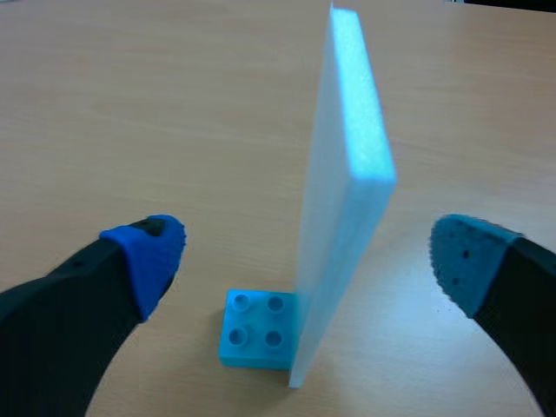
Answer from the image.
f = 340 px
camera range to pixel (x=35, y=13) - 323 millimetres.
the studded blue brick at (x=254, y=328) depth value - 154 millimetres.
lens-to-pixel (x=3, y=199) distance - 207 millimetres.
